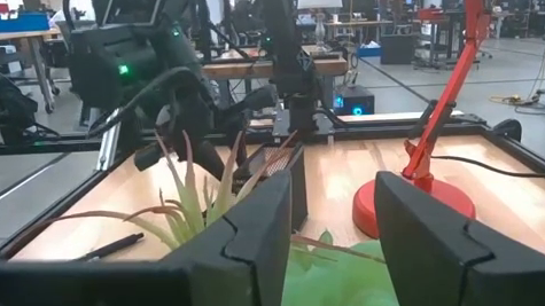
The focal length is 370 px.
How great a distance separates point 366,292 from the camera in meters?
0.143

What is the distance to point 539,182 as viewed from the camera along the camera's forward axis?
0.526 m

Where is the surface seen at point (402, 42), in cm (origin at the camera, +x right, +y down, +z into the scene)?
(177.7, -150.7, 492.7)

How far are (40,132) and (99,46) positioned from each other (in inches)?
24.47

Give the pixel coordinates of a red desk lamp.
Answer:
(427, 181)

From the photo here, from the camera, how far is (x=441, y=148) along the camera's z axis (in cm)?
68.1

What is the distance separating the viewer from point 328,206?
1.681 ft

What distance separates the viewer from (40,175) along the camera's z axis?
10.585ft

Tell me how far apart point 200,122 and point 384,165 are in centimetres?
35.0

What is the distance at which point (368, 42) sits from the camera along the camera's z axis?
4.989 metres

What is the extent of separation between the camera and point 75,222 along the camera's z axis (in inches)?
20.72

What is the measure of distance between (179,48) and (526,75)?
5146 mm

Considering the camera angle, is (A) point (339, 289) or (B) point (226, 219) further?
(A) point (339, 289)

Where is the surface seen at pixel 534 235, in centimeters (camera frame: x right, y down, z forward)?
(30.3, 9.6, 41.2)

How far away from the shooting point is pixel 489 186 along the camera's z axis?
0.527 meters

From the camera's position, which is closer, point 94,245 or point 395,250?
point 395,250

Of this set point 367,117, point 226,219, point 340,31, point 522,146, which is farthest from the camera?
point 340,31
